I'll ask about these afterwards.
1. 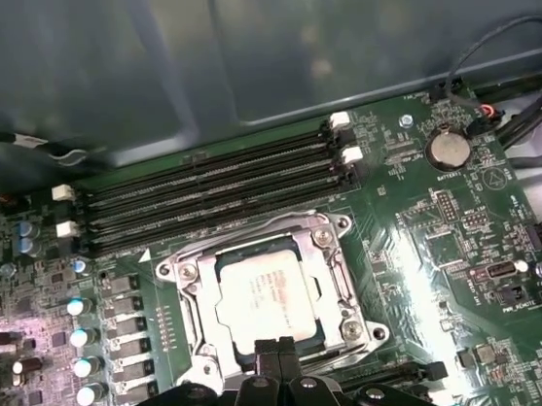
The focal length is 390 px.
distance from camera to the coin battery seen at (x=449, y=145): 8.1 inches
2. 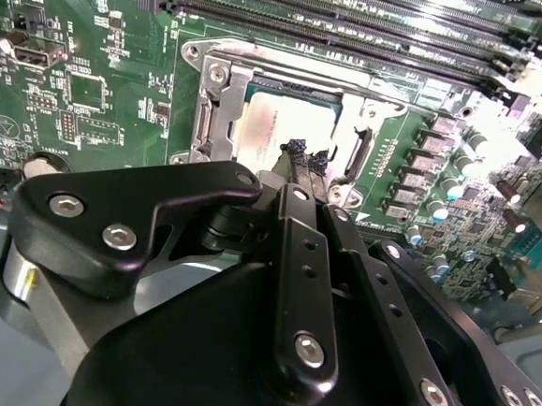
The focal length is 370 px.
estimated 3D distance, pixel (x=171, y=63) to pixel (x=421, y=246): 6.6 inches
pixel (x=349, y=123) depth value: 6.5 inches
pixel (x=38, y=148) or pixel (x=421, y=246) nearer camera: pixel (x=38, y=148)
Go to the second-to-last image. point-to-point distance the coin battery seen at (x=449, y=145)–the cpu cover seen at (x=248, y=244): 4.6 inches
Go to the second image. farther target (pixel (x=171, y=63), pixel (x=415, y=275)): pixel (x=171, y=63)
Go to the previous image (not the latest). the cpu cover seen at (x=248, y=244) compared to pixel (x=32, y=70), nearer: pixel (x=32, y=70)
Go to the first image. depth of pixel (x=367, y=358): 7.1 inches
